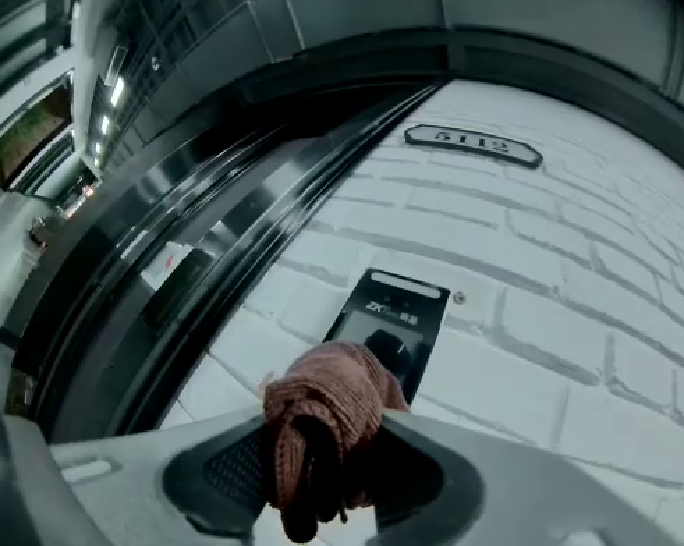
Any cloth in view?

Yes.

